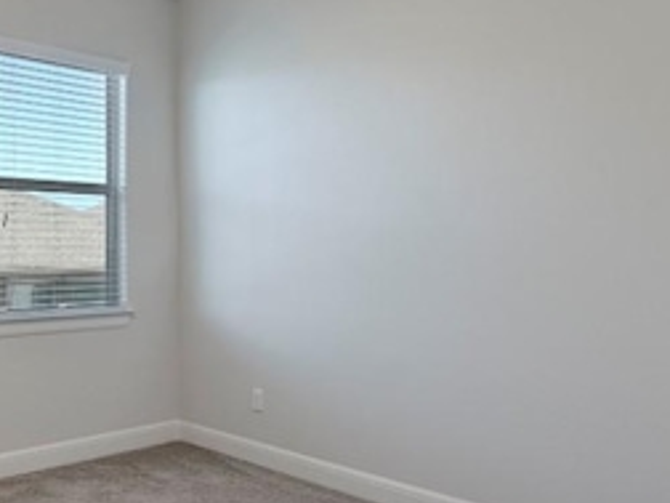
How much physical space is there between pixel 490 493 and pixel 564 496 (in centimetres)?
29

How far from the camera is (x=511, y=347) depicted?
3170 millimetres

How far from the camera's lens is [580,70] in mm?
2990

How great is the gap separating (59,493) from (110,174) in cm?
177

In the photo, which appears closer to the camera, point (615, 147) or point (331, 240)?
point (615, 147)

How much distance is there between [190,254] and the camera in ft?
14.2

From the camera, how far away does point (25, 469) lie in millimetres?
3527

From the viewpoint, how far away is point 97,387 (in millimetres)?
3916

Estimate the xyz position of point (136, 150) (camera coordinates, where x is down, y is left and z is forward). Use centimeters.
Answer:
(-58, 115, 414)

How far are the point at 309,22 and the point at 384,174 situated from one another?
2.90 feet

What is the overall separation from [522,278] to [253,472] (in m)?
1.66

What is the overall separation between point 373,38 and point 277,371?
1694mm

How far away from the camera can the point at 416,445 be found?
11.2 feet

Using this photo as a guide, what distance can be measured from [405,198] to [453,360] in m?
0.72

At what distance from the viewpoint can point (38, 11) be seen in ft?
11.9

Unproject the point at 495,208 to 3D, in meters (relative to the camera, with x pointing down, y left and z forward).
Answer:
(-0.17, -0.58, 3.20)

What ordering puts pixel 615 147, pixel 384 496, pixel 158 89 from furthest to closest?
pixel 158 89 > pixel 384 496 > pixel 615 147

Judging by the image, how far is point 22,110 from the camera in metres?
3.60

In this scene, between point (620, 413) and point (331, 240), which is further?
point (331, 240)

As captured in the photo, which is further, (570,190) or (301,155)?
(301,155)

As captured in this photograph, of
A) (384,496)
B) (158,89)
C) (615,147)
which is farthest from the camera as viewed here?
(158,89)

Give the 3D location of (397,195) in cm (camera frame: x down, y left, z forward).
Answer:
(-25, -23, 346)

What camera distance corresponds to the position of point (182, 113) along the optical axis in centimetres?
433
